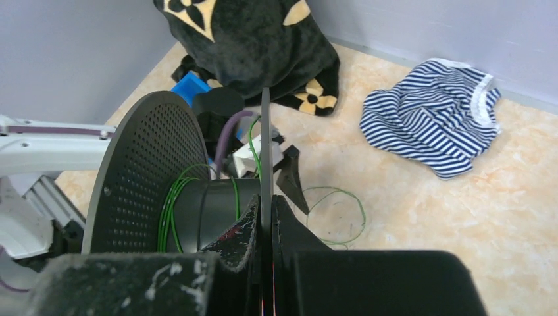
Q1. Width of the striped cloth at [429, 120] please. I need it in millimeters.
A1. 198 mm

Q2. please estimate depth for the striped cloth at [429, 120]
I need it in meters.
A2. 0.505 m

